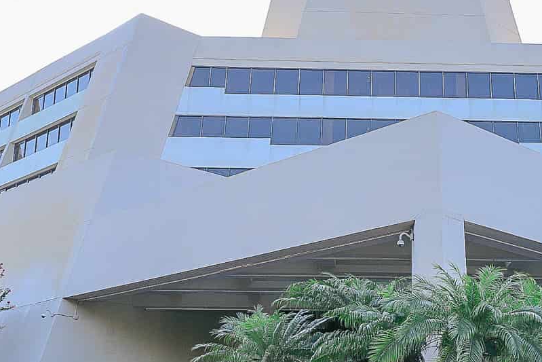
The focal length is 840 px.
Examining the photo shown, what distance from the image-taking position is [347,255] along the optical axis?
23255 millimetres

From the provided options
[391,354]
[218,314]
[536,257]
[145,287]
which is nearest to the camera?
[391,354]

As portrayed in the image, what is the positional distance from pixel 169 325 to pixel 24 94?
17.3m

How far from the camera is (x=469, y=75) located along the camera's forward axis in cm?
3715

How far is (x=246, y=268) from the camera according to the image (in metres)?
24.1

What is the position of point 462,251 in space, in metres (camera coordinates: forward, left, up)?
(18.21, -4.21, -1.55)

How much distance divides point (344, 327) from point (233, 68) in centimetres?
2097

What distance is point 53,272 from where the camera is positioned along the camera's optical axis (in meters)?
29.0

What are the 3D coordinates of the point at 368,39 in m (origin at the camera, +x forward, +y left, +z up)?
(41.44, -4.78, 6.96)

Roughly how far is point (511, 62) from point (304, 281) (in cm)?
1711

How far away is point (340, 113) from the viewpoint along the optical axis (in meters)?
36.6

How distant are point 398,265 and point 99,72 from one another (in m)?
18.5

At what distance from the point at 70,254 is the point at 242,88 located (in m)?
12.5

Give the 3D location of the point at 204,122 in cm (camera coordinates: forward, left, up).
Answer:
(3720, 278, 249)

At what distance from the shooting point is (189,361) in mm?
31928

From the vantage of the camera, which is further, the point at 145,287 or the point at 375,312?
the point at 145,287

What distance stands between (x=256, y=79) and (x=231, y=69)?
1.23 metres

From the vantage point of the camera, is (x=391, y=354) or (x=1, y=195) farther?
(x=1, y=195)

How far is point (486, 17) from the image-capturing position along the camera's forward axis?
4091 cm

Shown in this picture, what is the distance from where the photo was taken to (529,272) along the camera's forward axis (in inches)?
959

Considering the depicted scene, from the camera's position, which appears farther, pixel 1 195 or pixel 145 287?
pixel 1 195

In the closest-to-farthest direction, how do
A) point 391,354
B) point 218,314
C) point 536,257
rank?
point 391,354
point 536,257
point 218,314

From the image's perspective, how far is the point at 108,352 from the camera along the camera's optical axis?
96.0ft
